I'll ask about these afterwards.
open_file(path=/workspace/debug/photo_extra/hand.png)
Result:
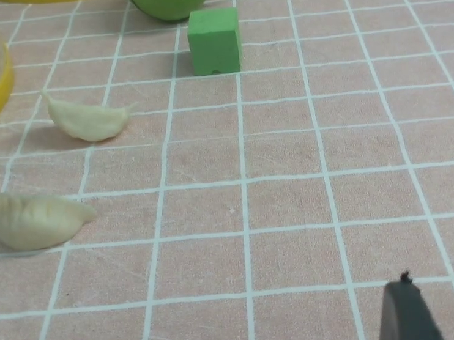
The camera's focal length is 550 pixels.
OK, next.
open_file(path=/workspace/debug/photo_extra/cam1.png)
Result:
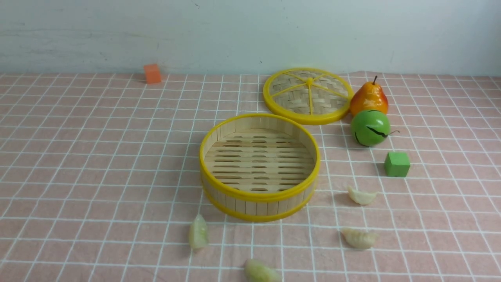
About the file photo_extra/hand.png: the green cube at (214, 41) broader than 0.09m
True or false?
False.
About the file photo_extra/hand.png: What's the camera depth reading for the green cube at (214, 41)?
The estimated depth of the green cube at (214, 41) from the camera is 0.395m.
